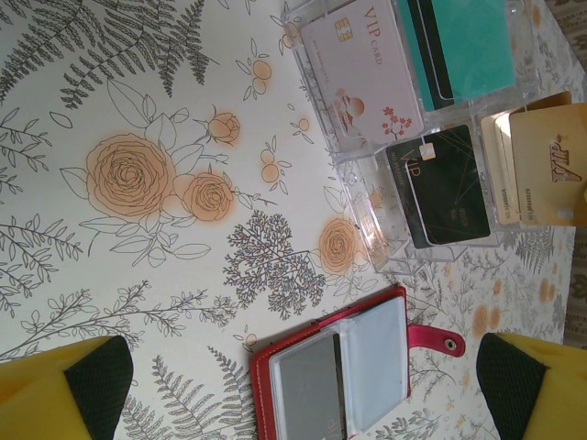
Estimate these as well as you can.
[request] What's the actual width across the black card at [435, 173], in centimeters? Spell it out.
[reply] Five centimetres.
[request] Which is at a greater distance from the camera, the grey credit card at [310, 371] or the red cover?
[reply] The red cover.
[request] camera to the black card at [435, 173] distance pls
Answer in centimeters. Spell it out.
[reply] Twenty-five centimetres.
